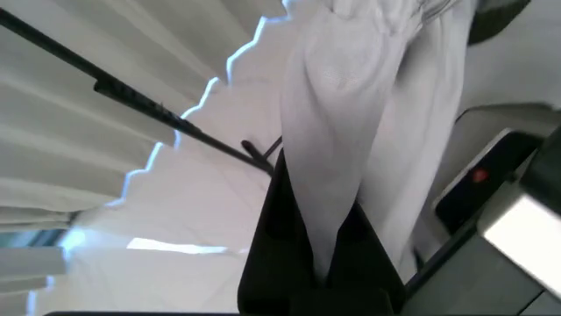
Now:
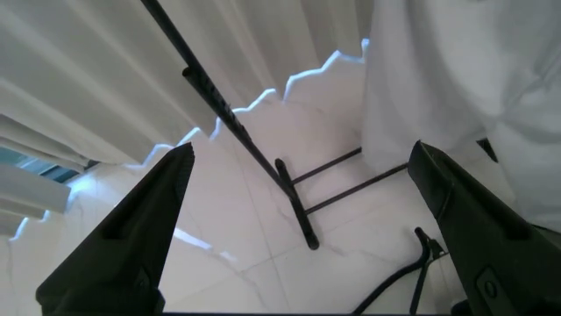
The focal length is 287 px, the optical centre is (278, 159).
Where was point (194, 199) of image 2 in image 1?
[182, 210]
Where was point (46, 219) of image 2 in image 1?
[53, 284]
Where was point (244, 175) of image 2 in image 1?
[220, 169]
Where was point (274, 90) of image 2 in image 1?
[217, 78]
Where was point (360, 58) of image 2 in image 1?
[286, 15]
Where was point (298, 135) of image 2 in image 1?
[255, 112]
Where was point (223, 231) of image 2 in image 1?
[219, 227]
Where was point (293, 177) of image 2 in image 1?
[263, 152]
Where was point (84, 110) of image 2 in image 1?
[39, 167]
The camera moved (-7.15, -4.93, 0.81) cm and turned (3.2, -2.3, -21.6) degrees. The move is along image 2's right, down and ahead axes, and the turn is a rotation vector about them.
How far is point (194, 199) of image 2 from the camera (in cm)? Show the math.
Match in image 1: (182, 210)
Lens distortion: small
With the camera's turn undone = (182, 210) rotated by (-3.2, 2.3, 21.6) degrees = (179, 189)
Disparity in x = 179 - 194 = -15 px
Pixels from centre = 179 - 278 = -99 px
Depth = (focal length * move right - pixels from centre * move ahead) / disparity = (287 * (-7.15) - (-99) * 0.81) / (-15) = (-2052.05 - (-80.19)) / (-15) = -1971.86 / (-15) = 131.5 cm
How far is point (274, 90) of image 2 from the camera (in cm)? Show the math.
Match in image 1: (217, 78)
Lens distortion: small
With the camera's turn undone = (217, 78) rotated by (-3.2, 2.3, 21.6) degrees = (260, 81)
Disparity in x = 260 - 274 = -14 px
Pixels from centre = 260 - 278 = -18 px
Depth = (focal length * move right - pixels from centre * move ahead) / disparity = (287 * (-7.15) - (-18) * 0.81) / (-14) = (-2052.05 - (-14.58)) / (-14) = -2037.47 / (-14) = 145.5 cm
